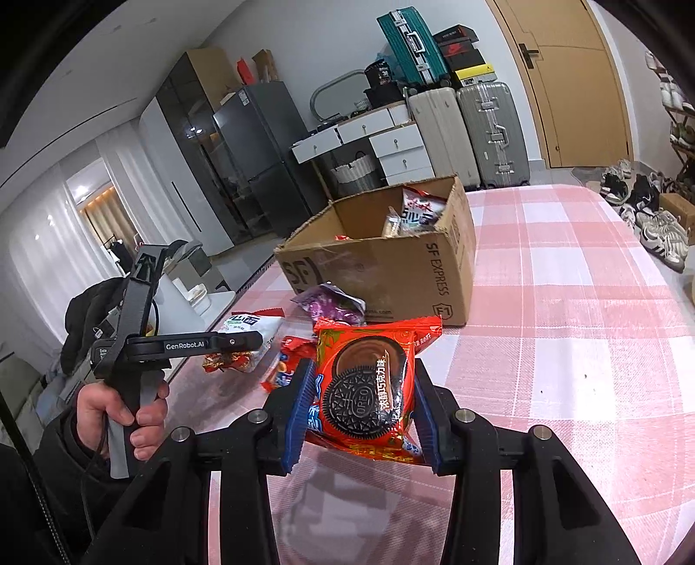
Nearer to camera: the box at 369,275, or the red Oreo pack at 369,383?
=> the red Oreo pack
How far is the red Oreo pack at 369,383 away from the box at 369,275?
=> roughly 176 mm
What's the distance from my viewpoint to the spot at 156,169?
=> roughly 2634 mm
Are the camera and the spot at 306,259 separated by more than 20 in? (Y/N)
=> N
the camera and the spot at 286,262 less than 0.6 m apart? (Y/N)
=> Y
